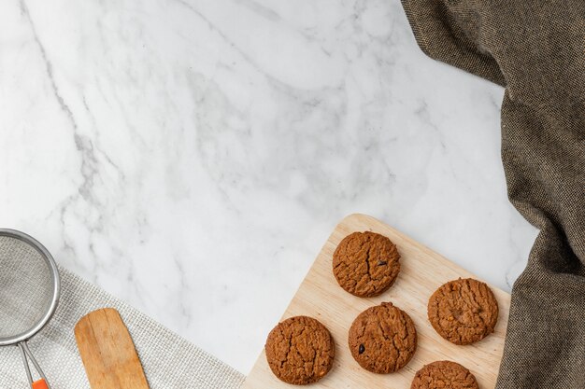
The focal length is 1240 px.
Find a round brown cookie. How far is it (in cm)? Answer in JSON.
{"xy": [382, 339], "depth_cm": 105.0}
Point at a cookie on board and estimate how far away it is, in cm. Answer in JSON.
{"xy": [463, 311], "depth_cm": 104.5}
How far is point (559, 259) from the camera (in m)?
1.057
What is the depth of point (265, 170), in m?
1.111
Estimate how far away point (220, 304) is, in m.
1.103
